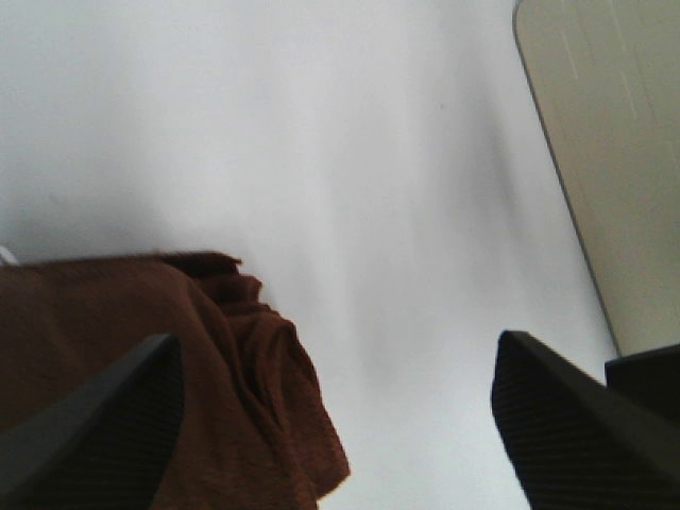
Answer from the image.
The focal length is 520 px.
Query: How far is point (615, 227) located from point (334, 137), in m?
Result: 0.226 m
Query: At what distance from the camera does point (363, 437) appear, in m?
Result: 0.264 m
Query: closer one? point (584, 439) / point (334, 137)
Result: point (584, 439)
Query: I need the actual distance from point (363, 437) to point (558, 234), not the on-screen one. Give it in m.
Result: 0.223 m
